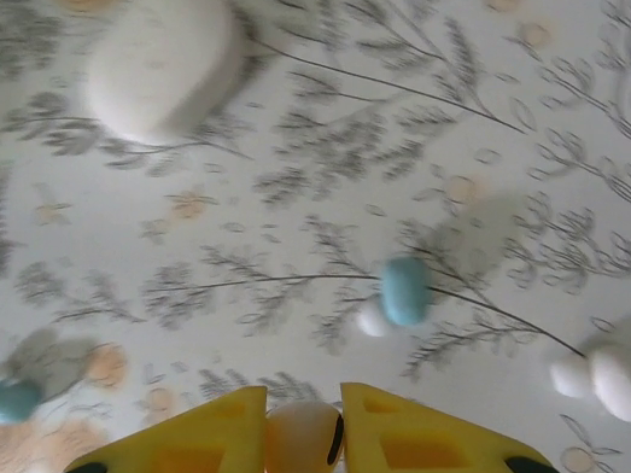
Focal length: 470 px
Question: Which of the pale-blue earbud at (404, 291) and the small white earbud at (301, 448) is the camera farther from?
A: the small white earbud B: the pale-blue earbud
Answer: B: the pale-blue earbud

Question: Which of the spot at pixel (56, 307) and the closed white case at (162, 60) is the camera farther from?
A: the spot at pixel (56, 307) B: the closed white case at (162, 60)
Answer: A: the spot at pixel (56, 307)

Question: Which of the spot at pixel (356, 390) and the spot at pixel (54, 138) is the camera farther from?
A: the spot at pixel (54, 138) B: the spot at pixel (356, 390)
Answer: A: the spot at pixel (54, 138)

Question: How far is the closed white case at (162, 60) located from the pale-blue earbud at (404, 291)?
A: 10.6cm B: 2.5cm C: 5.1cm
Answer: A: 10.6cm

